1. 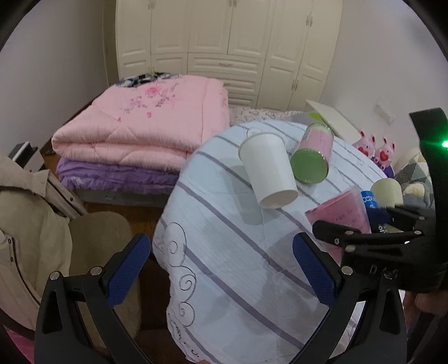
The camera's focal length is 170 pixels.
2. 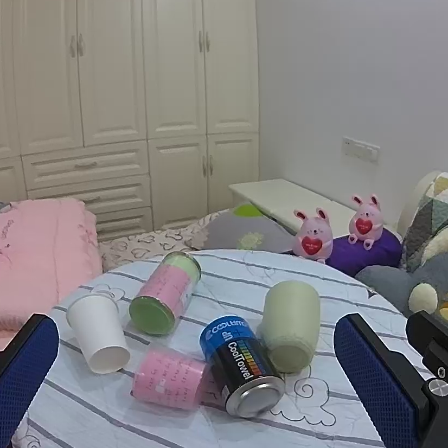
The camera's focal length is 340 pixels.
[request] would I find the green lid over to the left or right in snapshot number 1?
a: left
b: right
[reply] b
